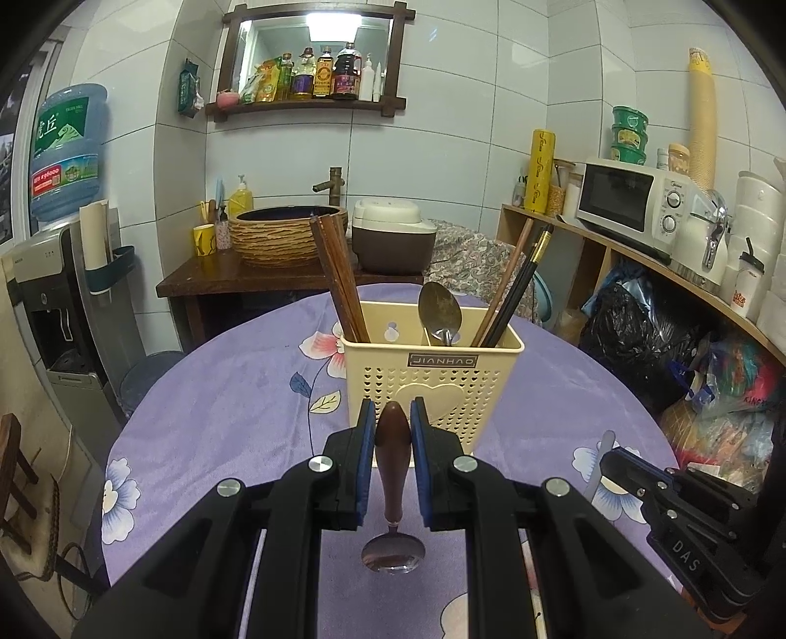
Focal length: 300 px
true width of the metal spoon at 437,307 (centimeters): 4.3
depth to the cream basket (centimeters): 23.2
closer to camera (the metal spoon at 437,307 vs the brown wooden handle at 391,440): brown wooden handle
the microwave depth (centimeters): 62.4
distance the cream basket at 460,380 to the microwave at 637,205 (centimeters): 89.1
